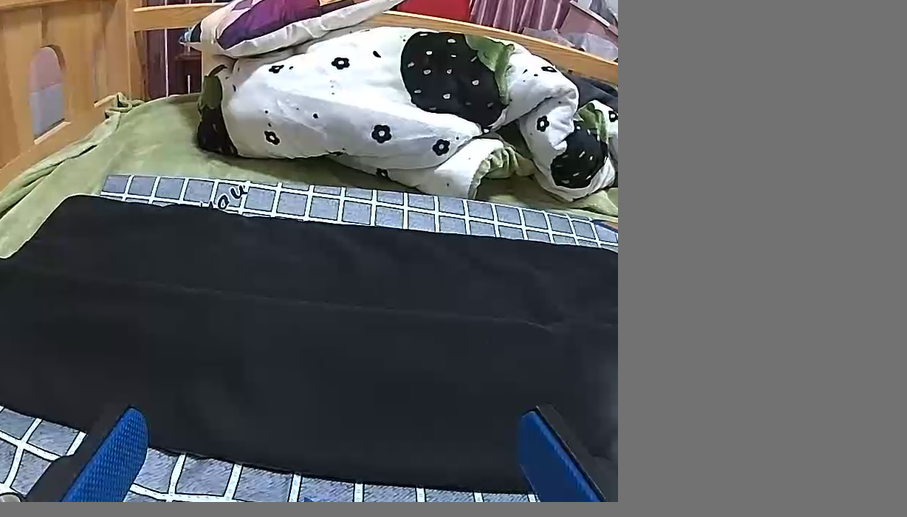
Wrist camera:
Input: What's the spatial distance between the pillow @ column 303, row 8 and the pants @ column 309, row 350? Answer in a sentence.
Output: Taking depth into account, the pillow @ column 303, row 8 and the pants @ column 309, row 350 are 545 mm apart.
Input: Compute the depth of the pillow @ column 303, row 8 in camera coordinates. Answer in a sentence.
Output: The z-distance from the camera to the pillow @ column 303, row 8 is 645 mm.
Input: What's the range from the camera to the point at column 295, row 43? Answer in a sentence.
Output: The camera sees the point at column 295, row 43 at a depth of 663 mm.
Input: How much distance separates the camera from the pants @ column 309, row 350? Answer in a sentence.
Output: The camera is separated from the pants @ column 309, row 350 by 355 mm.
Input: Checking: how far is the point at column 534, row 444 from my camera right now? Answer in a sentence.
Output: The camera depth at the point at column 534, row 444 is 95 mm.
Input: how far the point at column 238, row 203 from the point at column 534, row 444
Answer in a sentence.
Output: The segment joining the point at column 238, row 203 and the point at column 534, row 444 has a length of 521 mm.
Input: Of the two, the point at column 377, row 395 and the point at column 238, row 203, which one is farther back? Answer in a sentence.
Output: For the point at column 377, row 395 versus the point at column 238, row 203, the deeper object is the point at column 238, row 203.
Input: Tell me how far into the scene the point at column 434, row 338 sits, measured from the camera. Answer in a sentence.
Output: As far as I can tell, the point at column 434, row 338 is 367 mm from the camera.
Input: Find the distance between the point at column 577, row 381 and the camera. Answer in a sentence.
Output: Looking through the camera, the point at column 577, row 381 is about 323 mm away.
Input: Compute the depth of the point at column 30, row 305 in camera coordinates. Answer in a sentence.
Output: The distance from the camera to the point at column 30, row 305 comes out to 370 mm.
